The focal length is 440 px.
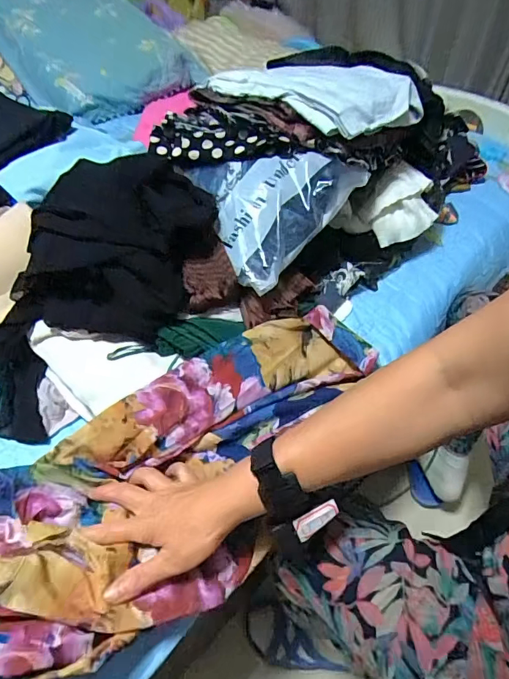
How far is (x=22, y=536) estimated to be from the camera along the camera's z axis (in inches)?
16.05

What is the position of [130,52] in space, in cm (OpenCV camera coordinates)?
(-32.8, -75.8, 115.2)

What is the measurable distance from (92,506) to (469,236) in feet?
2.52

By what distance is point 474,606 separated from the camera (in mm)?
398

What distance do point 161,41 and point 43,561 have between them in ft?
4.27

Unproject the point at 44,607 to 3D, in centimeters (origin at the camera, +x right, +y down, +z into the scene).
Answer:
(-16.1, 20.5, 35.3)

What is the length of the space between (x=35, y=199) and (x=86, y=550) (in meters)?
0.63

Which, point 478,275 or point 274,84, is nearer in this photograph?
point 274,84

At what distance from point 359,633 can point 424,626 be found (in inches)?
2.56

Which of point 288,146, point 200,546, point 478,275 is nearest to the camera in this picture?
point 200,546

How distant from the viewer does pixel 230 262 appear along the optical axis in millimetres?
549

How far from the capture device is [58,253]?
1.709ft

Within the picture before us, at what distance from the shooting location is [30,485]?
0.44m

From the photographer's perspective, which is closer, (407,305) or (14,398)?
(14,398)

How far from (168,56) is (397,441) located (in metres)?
1.22

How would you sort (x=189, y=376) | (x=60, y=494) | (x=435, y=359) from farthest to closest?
1. (x=189, y=376)
2. (x=60, y=494)
3. (x=435, y=359)

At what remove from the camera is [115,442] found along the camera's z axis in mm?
488

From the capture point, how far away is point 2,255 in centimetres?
60.7

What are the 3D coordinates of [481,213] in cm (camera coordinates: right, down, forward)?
(46.0, -25.5, 86.1)

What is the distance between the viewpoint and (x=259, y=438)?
516mm

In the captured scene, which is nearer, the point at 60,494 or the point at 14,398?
the point at 60,494

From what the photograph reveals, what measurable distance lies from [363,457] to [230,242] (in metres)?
0.32

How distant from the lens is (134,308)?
55.1 cm
